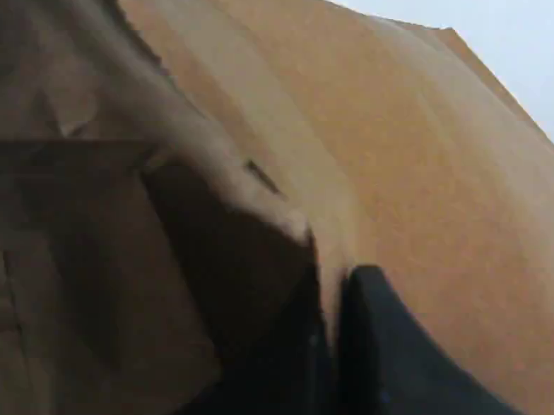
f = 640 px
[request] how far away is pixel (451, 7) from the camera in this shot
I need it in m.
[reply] 0.455 m
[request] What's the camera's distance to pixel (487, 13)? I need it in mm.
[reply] 435 mm
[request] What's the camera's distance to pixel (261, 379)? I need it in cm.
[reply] 7.8 cm
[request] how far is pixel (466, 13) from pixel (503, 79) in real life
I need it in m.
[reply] 0.063 m
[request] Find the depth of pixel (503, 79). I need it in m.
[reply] 0.418 m
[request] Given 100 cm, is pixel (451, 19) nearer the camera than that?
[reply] yes
